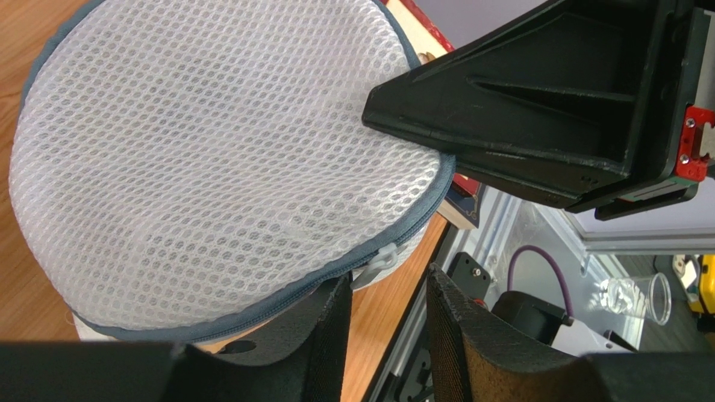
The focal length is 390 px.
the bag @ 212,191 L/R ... left
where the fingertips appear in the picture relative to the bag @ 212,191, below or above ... below
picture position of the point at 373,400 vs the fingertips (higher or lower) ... lower
